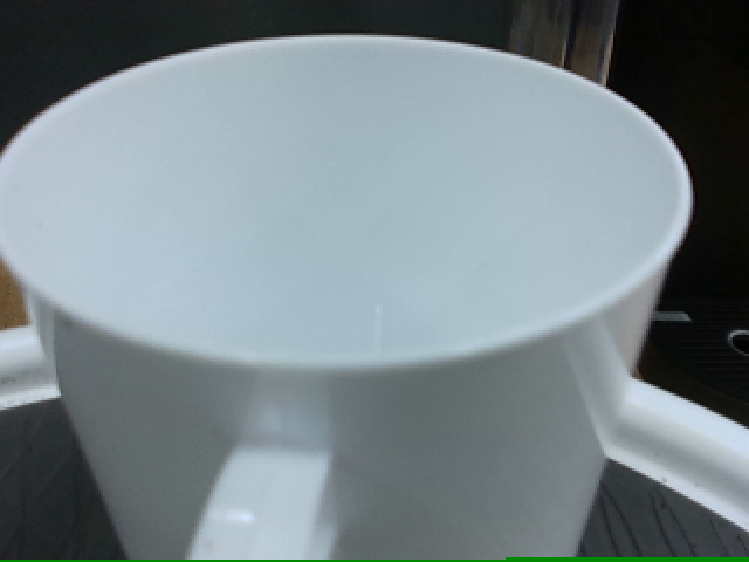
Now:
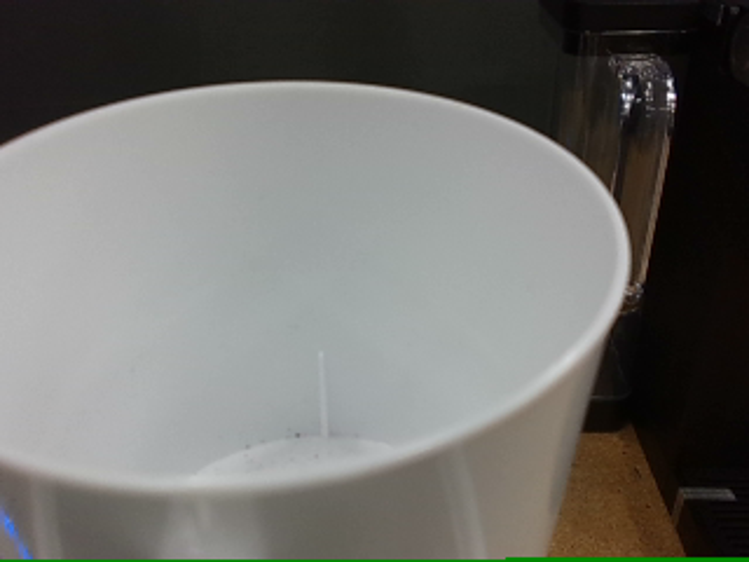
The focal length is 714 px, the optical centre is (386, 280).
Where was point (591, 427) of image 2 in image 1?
hidden
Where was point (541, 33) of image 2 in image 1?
out of view
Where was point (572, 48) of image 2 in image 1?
out of view
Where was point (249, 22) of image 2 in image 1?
out of view
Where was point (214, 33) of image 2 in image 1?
out of view
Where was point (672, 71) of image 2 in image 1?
out of view
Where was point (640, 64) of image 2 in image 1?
out of view
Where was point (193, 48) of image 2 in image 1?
out of view
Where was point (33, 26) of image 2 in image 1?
out of view
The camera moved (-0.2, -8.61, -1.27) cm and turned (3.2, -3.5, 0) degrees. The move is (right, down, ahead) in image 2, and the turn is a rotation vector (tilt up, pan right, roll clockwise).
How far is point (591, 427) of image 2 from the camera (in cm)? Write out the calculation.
In image 1: hidden, so can't triangulate
Depth ≈ 53.8 cm
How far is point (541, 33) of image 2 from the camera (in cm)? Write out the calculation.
In image 1: out of view, so can't triangulate
Depth ≈ 63.9 cm
